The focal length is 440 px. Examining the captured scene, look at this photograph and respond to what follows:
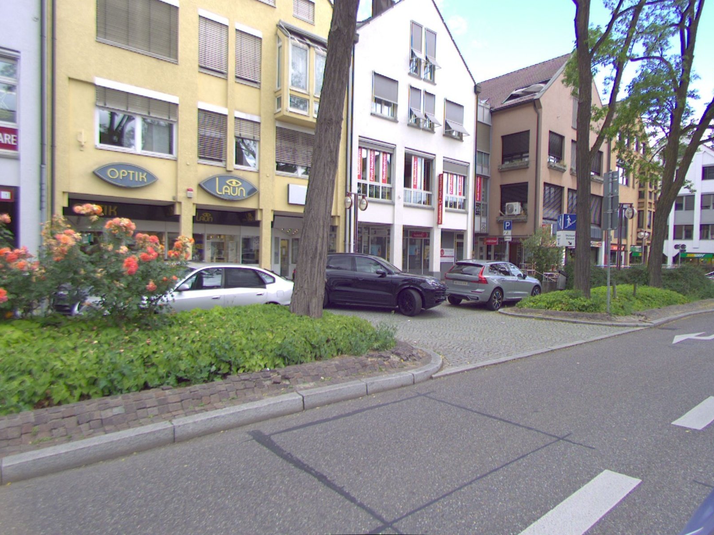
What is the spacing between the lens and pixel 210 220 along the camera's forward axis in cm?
1974

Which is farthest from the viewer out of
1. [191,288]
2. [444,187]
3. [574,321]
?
[444,187]

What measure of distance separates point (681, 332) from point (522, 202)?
2349 cm

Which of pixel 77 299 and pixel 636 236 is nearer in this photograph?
pixel 77 299

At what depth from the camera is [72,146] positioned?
14.6 metres

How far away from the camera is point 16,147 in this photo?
1379 centimetres

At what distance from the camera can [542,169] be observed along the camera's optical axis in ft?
90.0

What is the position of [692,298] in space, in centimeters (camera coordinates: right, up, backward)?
(1181, -107, -1506)

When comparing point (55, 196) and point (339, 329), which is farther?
point (55, 196)

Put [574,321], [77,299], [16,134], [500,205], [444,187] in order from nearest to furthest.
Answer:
[77,299], [574,321], [16,134], [444,187], [500,205]

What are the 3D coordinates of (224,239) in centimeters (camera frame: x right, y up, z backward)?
(-622, 128, -2120)

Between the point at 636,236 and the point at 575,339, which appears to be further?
the point at 636,236

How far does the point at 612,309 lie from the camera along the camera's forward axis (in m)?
11.9

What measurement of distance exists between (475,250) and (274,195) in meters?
13.9

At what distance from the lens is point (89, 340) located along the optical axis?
15.7ft

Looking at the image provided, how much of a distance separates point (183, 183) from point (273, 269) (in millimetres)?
8179

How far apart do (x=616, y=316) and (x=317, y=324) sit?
9.01m

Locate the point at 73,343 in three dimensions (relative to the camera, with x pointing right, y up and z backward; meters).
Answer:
(-2.91, -0.75, -4.71)

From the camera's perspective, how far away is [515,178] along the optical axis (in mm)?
28950

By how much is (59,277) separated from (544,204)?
2756 centimetres

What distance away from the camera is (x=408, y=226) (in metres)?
26.5

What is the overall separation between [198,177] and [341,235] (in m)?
6.89

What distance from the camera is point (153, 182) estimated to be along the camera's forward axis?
52.7 ft
